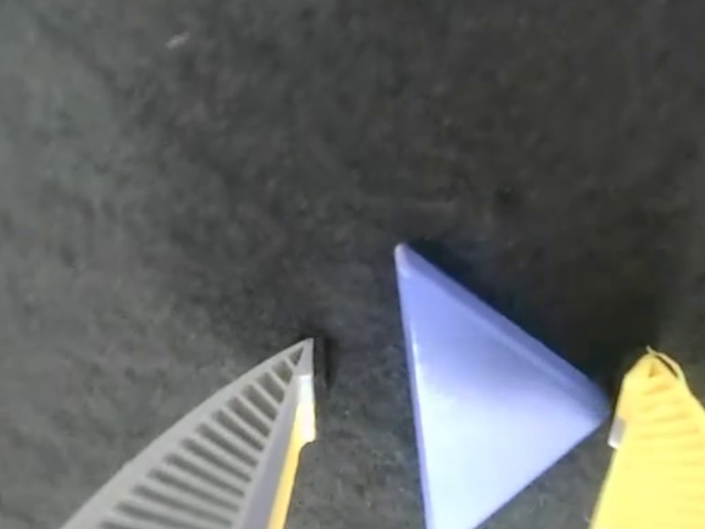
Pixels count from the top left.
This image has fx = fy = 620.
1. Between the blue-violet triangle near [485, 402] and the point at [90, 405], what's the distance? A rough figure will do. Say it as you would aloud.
eight centimetres
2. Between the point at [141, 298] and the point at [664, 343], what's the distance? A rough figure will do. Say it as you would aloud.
nine centimetres
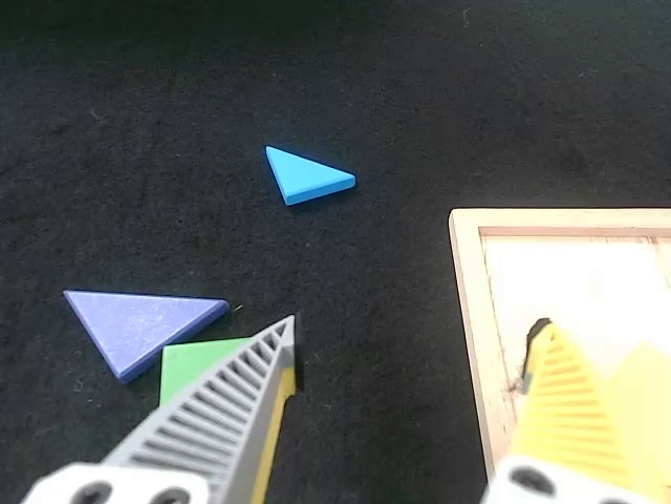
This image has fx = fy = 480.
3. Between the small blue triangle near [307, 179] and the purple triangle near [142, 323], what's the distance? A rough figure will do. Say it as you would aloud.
nine centimetres
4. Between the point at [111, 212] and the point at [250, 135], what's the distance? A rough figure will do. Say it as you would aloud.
eight centimetres
